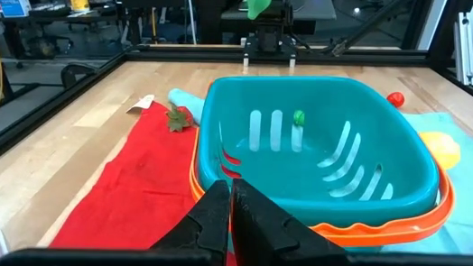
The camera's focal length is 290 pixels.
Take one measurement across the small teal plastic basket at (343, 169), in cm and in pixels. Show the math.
Real span ≈ 15.4 cm
Edges: (199, 144), (431, 157)
Span in the image = sqrt((431 - 199)^2 + (157 - 144)^2) = 232 px
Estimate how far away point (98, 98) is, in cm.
53.2
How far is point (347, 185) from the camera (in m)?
0.297
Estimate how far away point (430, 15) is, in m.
3.099
